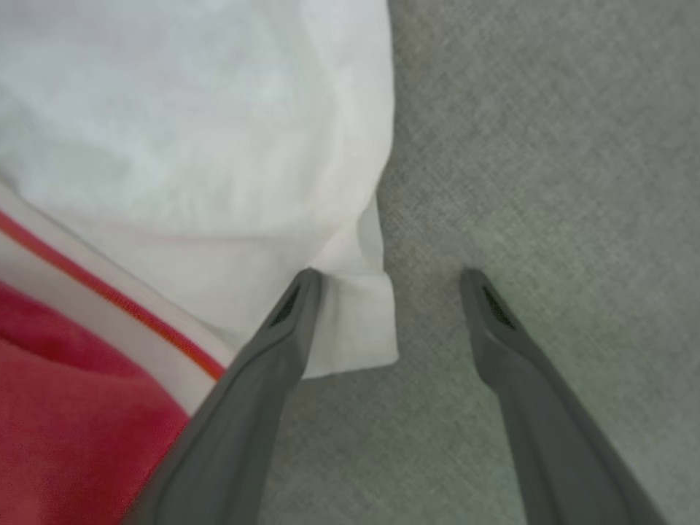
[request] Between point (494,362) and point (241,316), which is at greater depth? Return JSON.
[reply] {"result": "point (241,316)"}
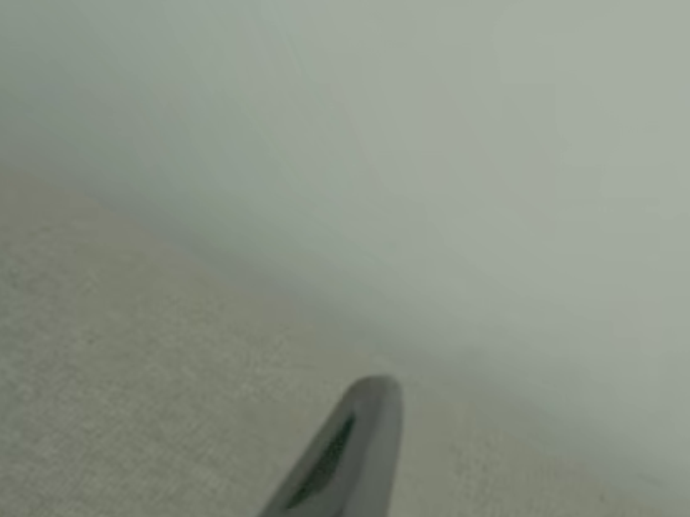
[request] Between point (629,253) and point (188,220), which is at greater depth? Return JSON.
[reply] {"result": "point (188,220)"}
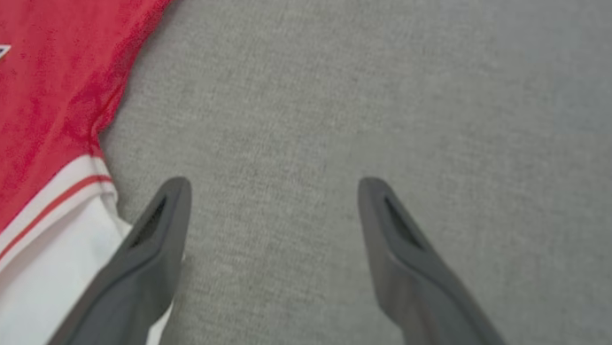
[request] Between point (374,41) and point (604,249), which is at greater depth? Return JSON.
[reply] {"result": "point (374,41)"}
